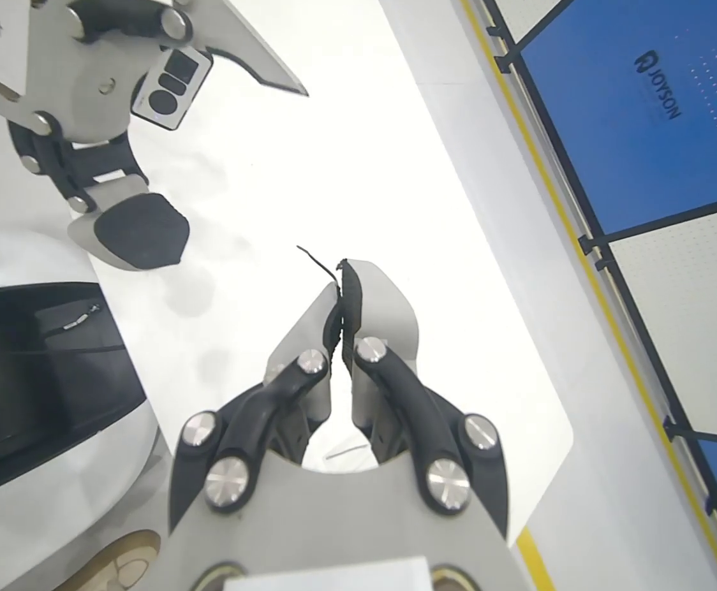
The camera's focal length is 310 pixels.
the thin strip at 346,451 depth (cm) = 35.4
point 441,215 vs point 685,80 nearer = point 441,215
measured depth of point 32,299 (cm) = 49.4
